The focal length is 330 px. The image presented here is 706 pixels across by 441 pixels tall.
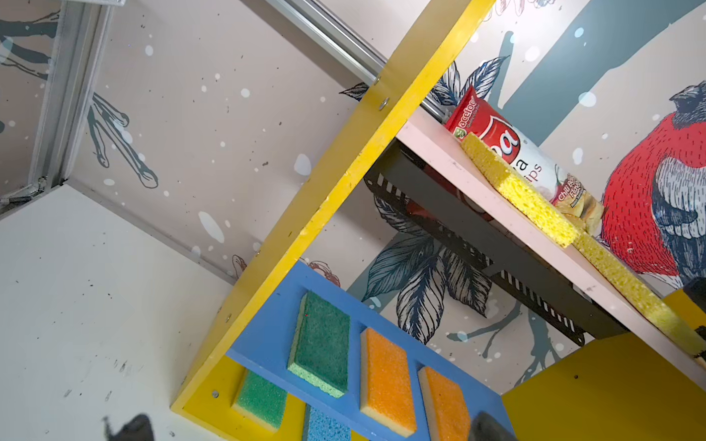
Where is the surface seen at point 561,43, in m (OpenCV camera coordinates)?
(0.270, -0.217, 0.494)

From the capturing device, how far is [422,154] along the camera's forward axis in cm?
23.9

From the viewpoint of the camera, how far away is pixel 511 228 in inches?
10.28

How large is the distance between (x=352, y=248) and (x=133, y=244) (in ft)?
1.230

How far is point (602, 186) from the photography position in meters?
0.579

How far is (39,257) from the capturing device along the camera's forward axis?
0.392 metres

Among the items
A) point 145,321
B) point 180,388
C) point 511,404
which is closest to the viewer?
point 180,388

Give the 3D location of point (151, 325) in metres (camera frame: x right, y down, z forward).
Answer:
(-0.285, 0.139, 0.434)

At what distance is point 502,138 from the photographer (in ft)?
1.445

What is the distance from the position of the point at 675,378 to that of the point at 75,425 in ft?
2.305

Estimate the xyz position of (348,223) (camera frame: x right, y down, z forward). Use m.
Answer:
(-0.012, 0.006, 0.602)

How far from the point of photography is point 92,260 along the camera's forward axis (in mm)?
440

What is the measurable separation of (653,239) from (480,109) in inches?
15.82

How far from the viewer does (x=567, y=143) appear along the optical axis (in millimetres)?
551

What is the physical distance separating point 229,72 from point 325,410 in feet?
1.468

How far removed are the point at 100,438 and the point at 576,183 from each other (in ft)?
2.033

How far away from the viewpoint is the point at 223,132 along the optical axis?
0.522m

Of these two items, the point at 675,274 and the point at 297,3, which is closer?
the point at 297,3

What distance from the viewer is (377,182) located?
0.411 m

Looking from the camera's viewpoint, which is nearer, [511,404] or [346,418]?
[346,418]

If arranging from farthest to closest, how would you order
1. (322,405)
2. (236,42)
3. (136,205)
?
(136,205) → (236,42) → (322,405)

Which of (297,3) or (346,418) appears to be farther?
(297,3)

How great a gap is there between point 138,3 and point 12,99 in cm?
20.7
